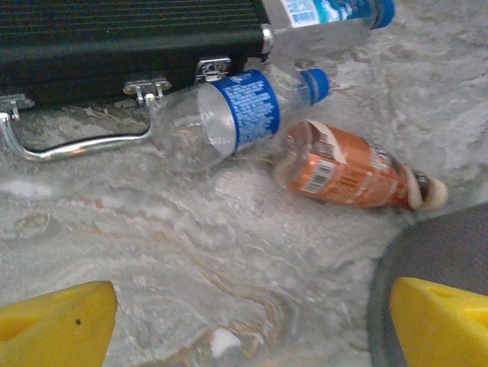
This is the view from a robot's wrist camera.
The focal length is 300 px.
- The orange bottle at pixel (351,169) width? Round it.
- ~5 centimetres
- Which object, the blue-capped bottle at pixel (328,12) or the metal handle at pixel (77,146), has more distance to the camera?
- the blue-capped bottle
